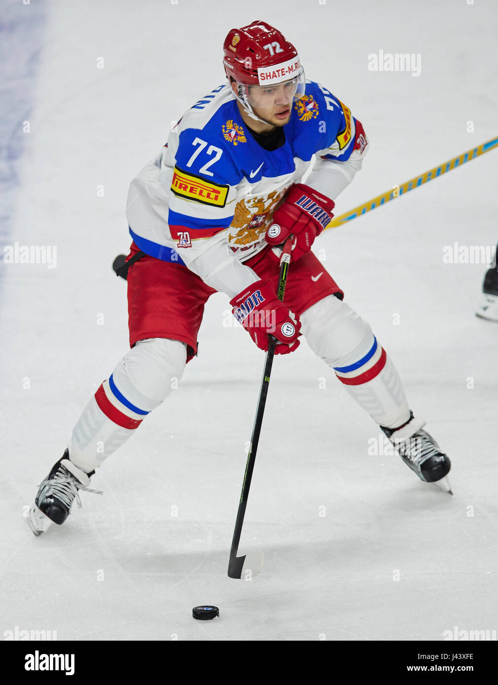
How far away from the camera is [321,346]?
15.5 ft

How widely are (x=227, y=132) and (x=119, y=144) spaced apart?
5.71 meters

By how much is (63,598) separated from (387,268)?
13.2 ft

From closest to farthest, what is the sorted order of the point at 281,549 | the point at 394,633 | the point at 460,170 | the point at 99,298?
1. the point at 394,633
2. the point at 281,549
3. the point at 99,298
4. the point at 460,170

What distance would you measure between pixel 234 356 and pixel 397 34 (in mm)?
5281

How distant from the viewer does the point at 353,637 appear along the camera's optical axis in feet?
12.2

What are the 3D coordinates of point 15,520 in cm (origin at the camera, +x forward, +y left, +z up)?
(490, 68, -52)

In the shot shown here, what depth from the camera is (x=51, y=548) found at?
15.1ft

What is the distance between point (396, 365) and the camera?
6.63 m

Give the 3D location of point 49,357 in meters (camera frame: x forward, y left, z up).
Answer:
(6.77, 0.81, -0.06)

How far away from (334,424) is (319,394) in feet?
1.33

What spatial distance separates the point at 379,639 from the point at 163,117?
704cm

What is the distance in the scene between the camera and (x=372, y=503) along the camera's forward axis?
16.4 ft

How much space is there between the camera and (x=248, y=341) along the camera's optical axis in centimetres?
707

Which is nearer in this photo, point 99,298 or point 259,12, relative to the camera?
point 99,298

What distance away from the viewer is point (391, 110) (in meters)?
10.4

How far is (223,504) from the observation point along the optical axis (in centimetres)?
502

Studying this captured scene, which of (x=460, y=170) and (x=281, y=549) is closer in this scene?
(x=281, y=549)

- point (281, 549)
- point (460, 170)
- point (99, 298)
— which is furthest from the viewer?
point (460, 170)

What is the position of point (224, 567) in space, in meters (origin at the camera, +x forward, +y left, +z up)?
(4.41, 0.06, -0.59)

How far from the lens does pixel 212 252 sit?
14.3 feet

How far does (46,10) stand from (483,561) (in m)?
8.52

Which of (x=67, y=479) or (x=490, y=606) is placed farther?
(x=67, y=479)
